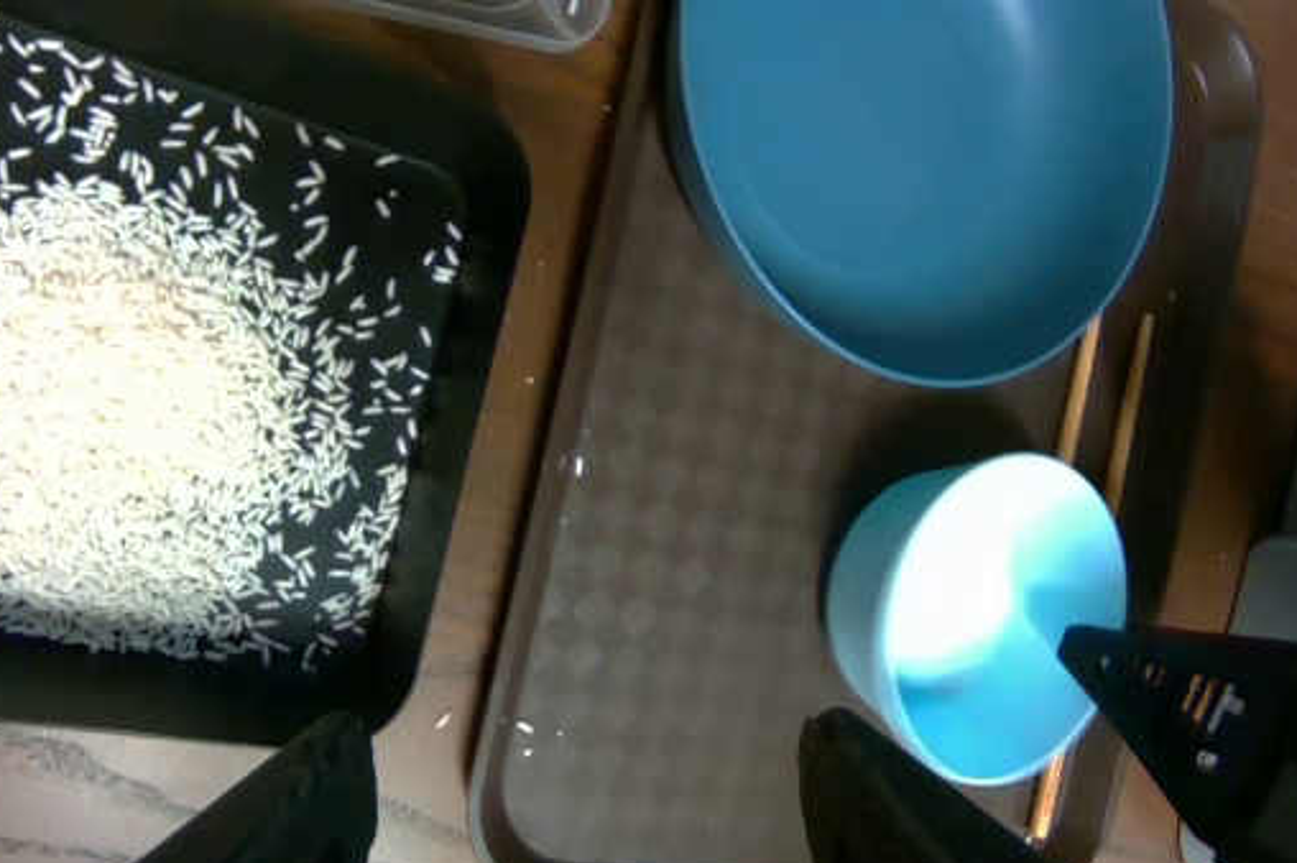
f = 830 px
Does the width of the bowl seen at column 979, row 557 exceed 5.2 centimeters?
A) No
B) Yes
B
